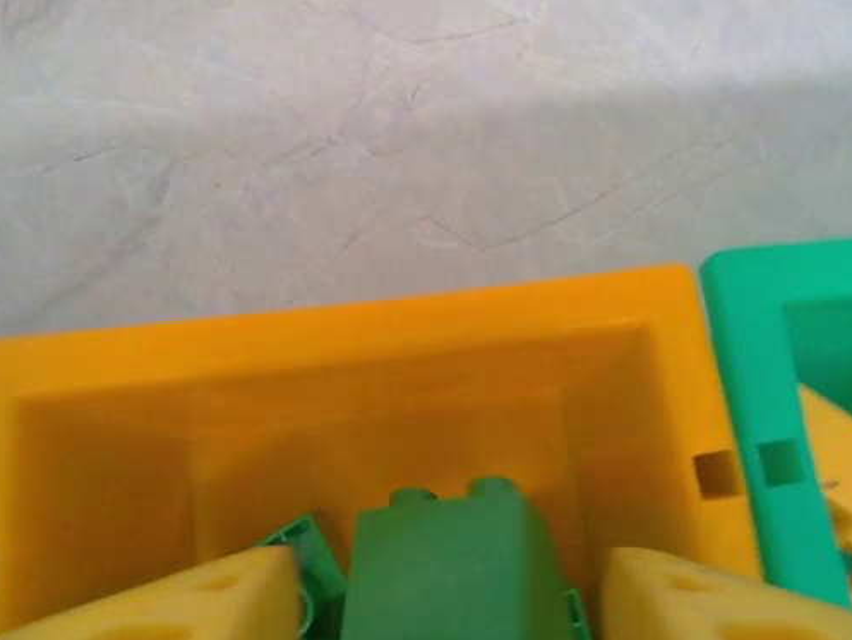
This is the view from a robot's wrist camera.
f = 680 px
how far should the hand go to the side and up or down to be in front of the orange bin at (x=338, y=337)
a. 1.8 cm left, 2.4 cm down
b. 1.8 cm left, 2.4 cm up
b.
How far forward along the gripper's axis does the orange bin at (x=338, y=337) sit relative to the gripper's fingertips?
a. 2.8 cm
b. 1.4 cm
a.
In the approach direction, what's the distance between the fingertips and the green brick at (x=458, y=575)?
a. 2.2 cm
b. 1.0 cm
c. 0.5 cm
a.
